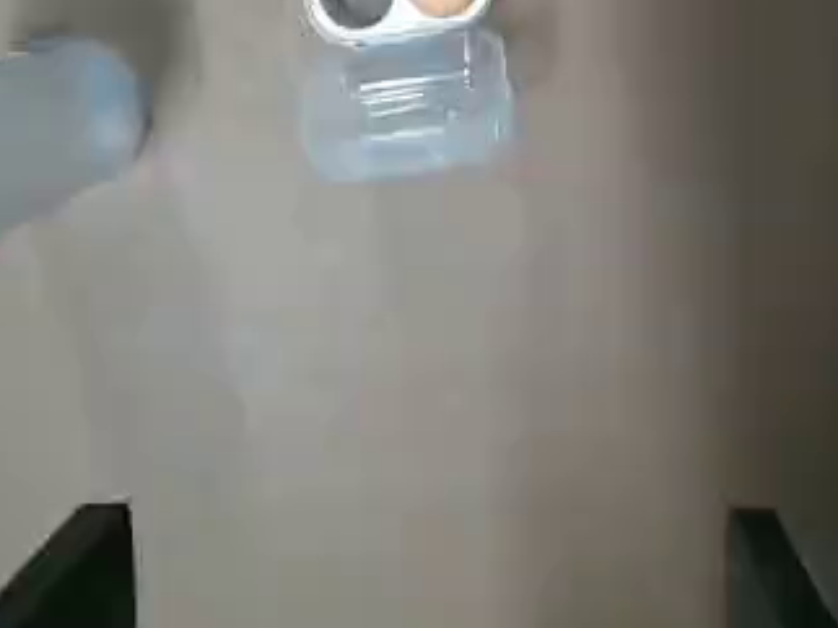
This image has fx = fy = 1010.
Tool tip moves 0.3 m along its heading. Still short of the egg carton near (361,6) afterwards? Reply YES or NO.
YES
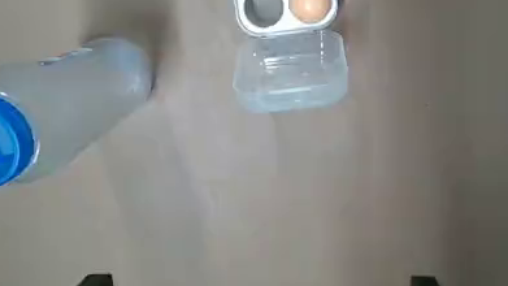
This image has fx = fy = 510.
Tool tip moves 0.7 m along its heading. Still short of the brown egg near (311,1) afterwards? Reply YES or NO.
NO
